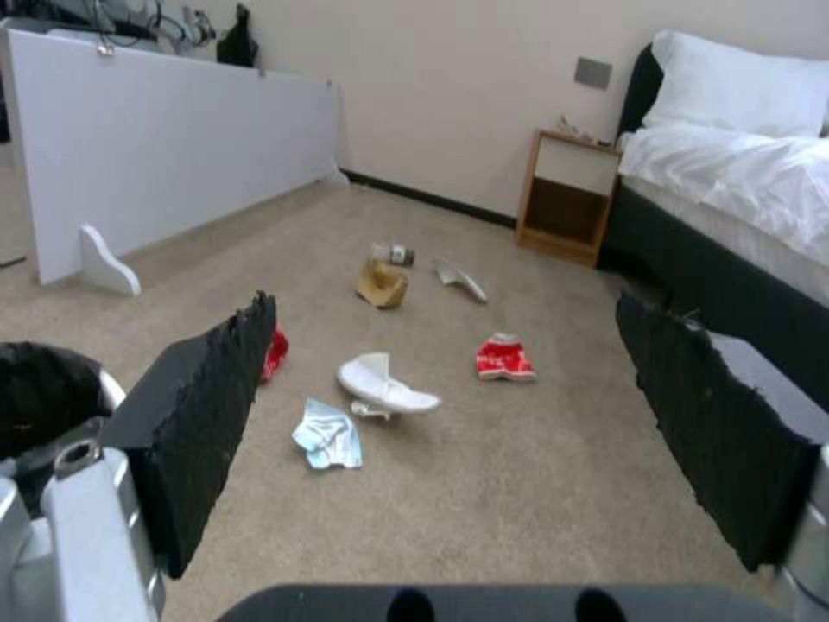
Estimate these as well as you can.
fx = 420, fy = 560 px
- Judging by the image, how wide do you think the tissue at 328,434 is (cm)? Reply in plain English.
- For the tissue at 328,434, the width is 12.0 cm.
